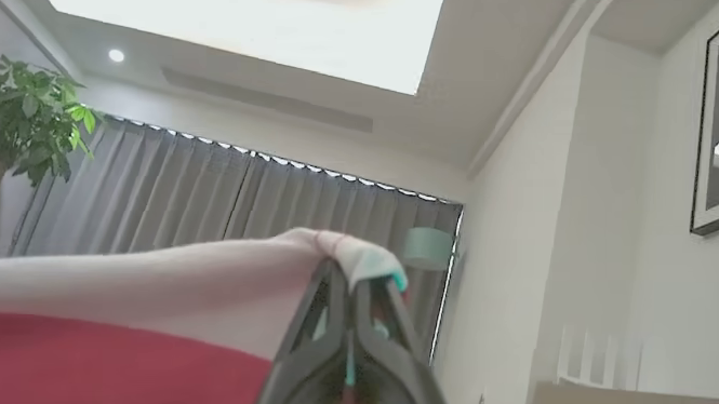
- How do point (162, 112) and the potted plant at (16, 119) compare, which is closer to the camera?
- The potted plant at (16, 119) is closest.
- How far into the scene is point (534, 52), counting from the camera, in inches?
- 102.2 inches or so.
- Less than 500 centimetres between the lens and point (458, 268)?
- Yes
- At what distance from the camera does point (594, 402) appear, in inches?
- Somewhere near 48.0 inches.
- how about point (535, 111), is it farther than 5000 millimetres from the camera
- No
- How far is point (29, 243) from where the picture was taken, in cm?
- Approximately 354.8 centimetres.
